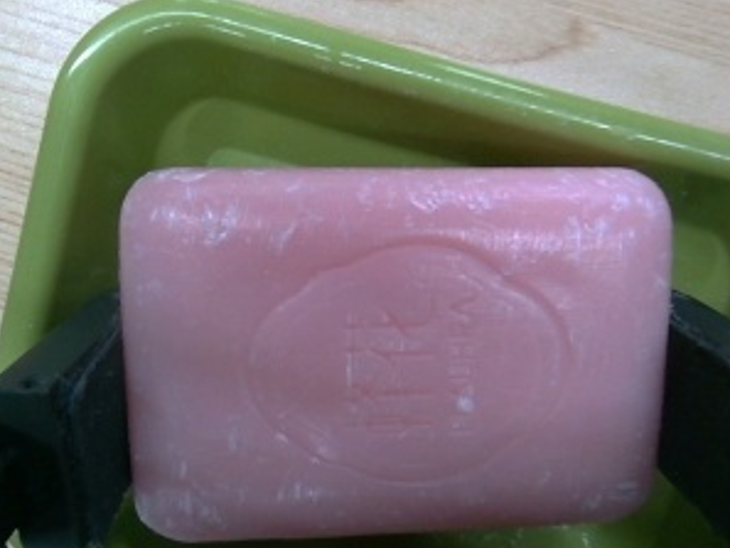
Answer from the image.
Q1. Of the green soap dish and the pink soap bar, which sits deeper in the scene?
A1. green soap dish

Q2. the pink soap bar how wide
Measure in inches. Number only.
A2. 1.8

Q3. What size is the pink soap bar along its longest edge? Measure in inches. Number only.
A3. 2.8

